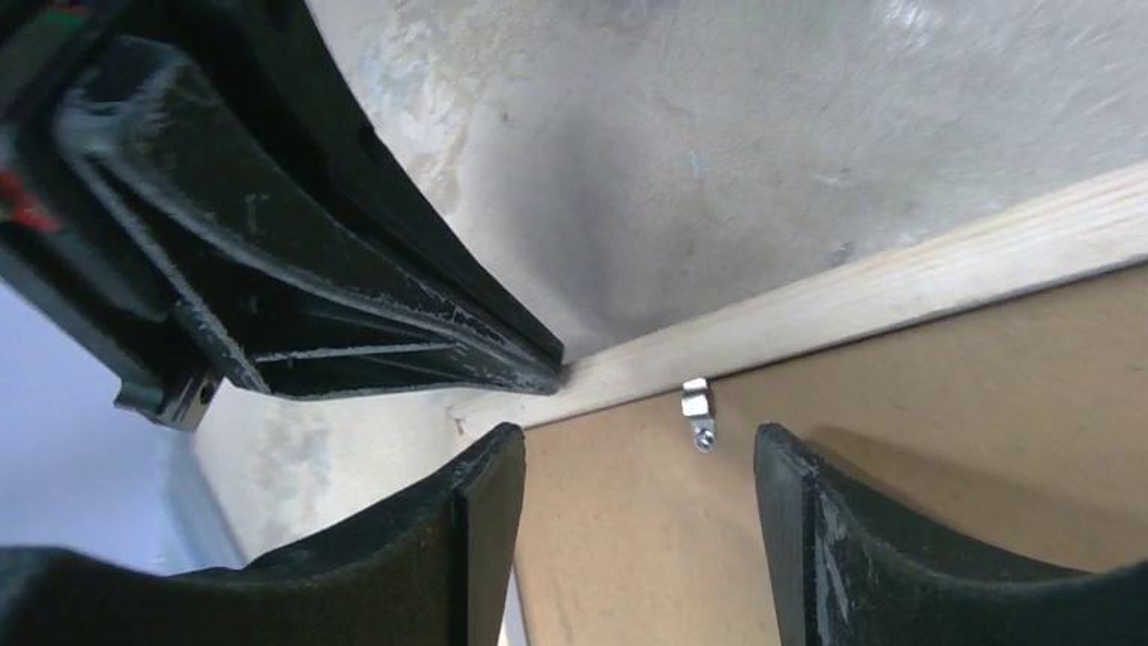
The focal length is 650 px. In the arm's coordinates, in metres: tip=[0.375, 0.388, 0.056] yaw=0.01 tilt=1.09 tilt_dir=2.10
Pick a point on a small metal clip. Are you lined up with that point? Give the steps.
Small metal clip: pixel (697, 395)
Where the gripper would land if it went straight down: (721, 426)
Gap right in the image ≈ -0.005 m
Gap up in the image ≈ 0.008 m
Image right, in the arm's axes = (cos(yaw), sin(yaw)) = (cos(0.01), sin(0.01)) = (1.000, 0.010)
Image up, in the arm's axes = (-sin(yaw), cos(yaw)) = (-0.010, 1.000)
Move = gap right · image right + gap up · image up = -0.005 · (1.000, 0.010) + 0.008 · (-0.010, 1.000) = (-0.005, 0.008) m
Target = tip + move = (0.375, 0.388) + (-0.005, 0.008) = (0.370, 0.396) m
Length of the move = √((-0.005)² + 0.008²) = 0.009 m
Lined up (within 0.02 m)? 0.009 < 0.02, so yes
